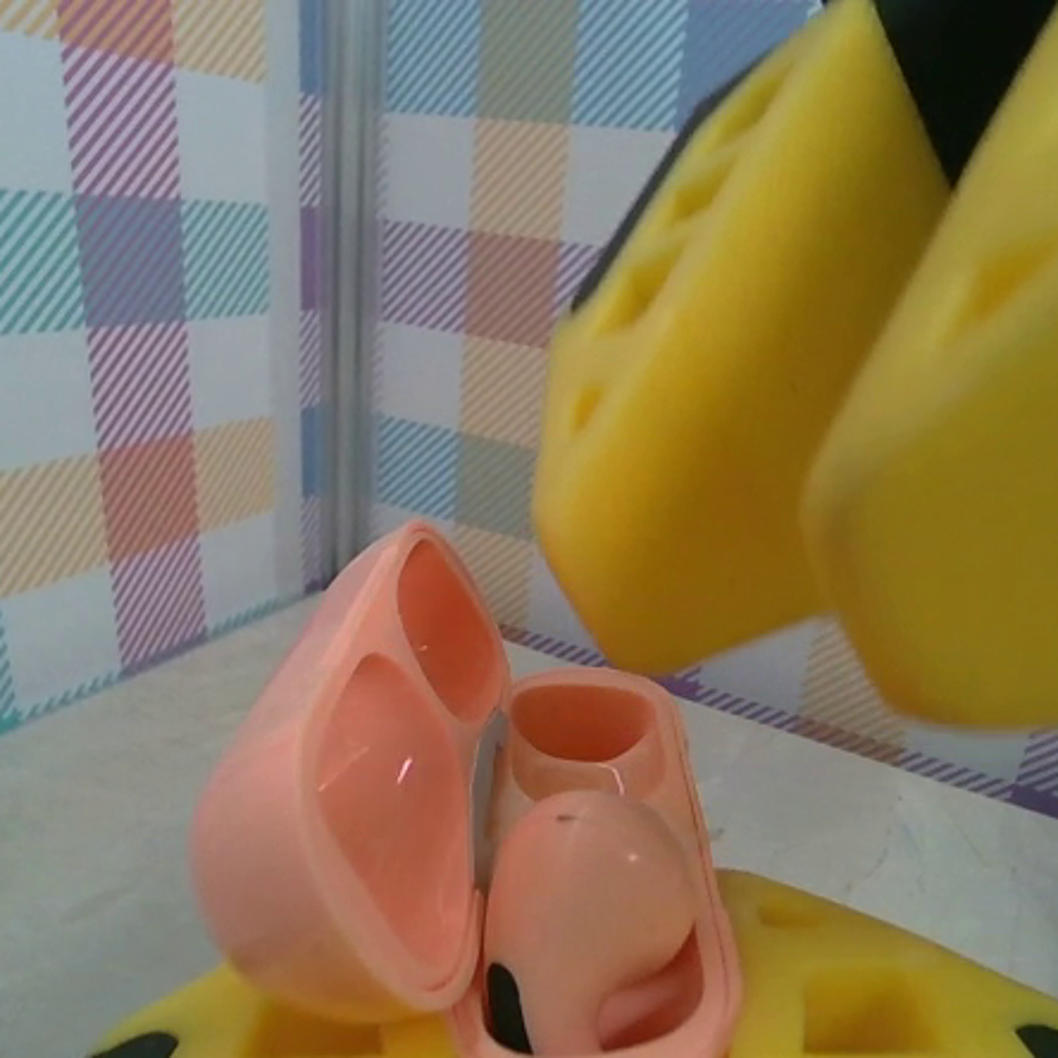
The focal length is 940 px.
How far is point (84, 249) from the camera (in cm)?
63.3
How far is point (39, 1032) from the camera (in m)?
0.414
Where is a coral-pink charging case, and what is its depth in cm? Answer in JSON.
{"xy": [330, 839], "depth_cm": 5.3}
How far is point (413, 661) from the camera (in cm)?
7.8
